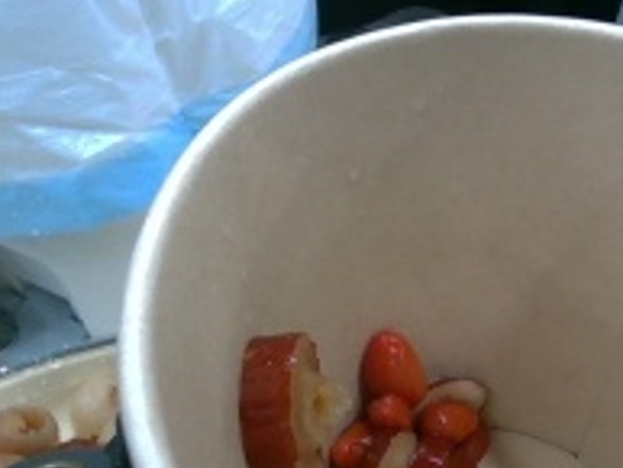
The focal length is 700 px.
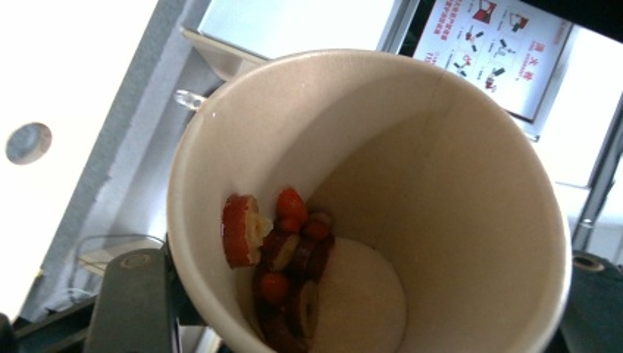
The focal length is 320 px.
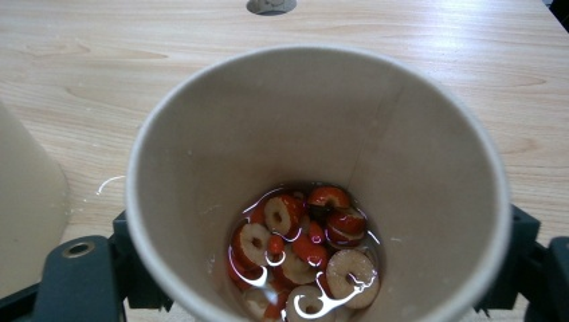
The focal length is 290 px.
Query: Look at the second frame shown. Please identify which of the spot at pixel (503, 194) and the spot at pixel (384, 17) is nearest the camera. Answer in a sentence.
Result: It's the spot at pixel (503, 194).
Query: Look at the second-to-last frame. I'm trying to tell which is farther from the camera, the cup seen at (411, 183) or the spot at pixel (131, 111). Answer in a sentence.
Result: My answer is the spot at pixel (131, 111).
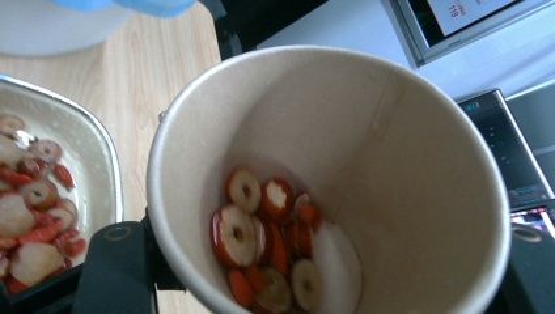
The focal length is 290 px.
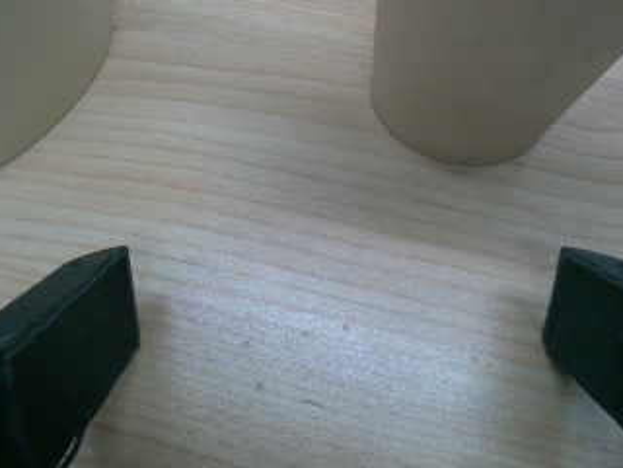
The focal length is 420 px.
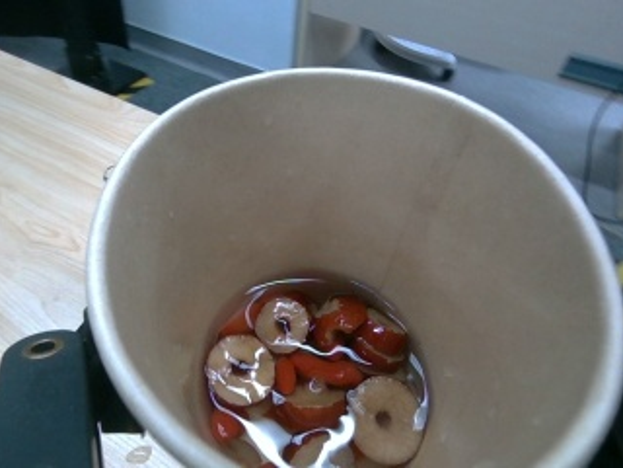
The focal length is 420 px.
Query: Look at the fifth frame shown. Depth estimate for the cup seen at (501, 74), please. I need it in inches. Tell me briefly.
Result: Roughly 3.4 inches.
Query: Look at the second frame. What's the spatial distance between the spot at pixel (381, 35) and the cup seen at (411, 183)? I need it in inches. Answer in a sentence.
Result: That's roughly 58.6 inches.
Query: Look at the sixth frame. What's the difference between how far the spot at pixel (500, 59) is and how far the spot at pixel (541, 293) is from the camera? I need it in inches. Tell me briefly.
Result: By about 45.4 inches.
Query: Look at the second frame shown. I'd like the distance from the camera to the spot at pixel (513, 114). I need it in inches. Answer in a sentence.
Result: The camera is 56.0 inches from the spot at pixel (513, 114).
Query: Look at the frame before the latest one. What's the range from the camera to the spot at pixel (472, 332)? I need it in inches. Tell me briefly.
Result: Depth: 4.0 inches.
